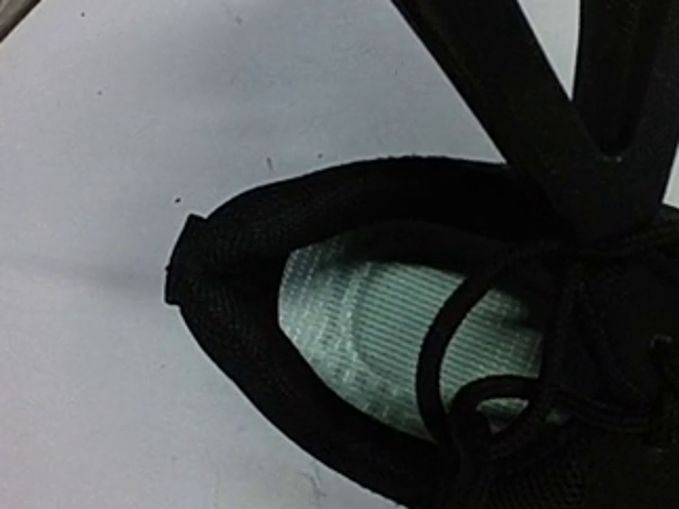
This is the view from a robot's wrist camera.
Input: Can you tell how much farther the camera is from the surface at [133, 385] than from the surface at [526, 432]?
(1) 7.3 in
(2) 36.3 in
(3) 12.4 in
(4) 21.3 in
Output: 1
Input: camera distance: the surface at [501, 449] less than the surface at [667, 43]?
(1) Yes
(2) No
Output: 2
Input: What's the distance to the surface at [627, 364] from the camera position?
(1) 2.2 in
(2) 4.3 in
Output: 2
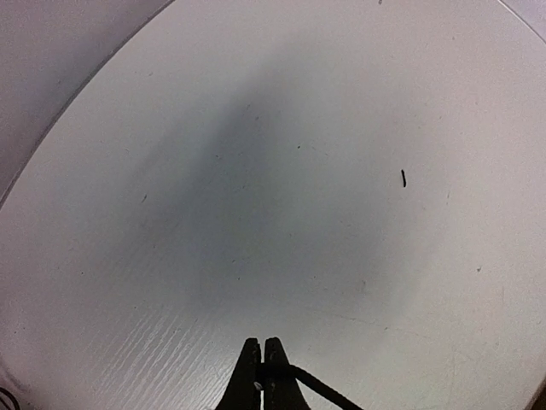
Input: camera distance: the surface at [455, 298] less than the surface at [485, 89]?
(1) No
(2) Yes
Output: 2
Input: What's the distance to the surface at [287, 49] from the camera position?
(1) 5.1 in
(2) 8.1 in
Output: 2
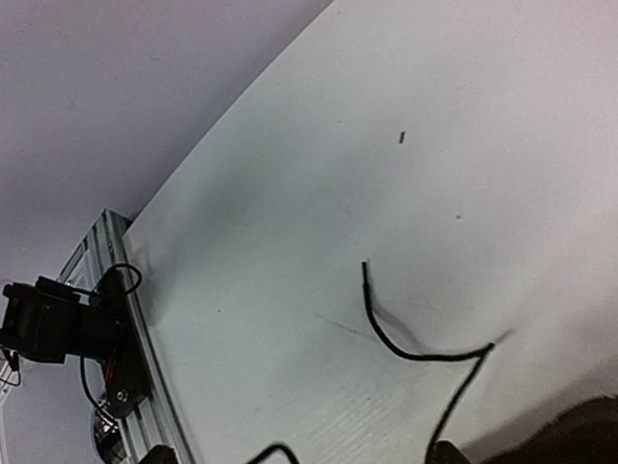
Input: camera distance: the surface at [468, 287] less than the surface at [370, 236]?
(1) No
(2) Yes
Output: 2
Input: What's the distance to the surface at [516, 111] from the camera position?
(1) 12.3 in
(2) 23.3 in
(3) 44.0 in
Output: 1
